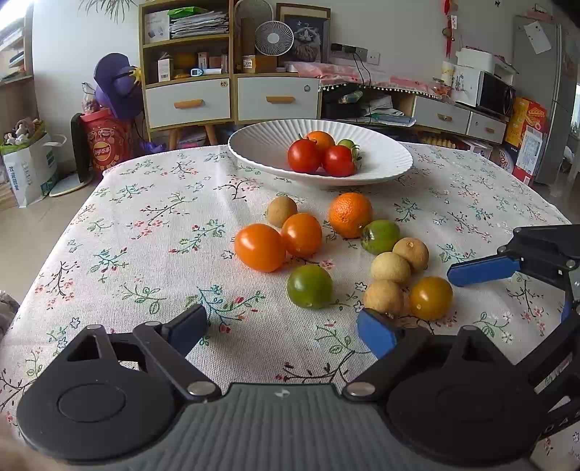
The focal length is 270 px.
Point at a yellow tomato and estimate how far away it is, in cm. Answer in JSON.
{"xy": [431, 298], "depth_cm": 14.1}
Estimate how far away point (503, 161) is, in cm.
143.5
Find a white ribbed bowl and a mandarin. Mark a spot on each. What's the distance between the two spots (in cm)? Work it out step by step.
White ribbed bowl: at (384, 152), depth ≈ 29.7 cm
Mandarin: at (350, 215), depth ≈ 19.7 cm
Gap across the image ≈ 11.7 cm
Depth gap = 29.7 − 19.7 = 10.0 cm
Straight-line distance = √(gap across the image² + depth gap²) = √(11.7² + 10.0²) = 15.4 cm
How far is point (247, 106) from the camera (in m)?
1.018
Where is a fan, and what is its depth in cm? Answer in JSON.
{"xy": [274, 38], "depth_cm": 93.4}
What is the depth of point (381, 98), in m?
1.138
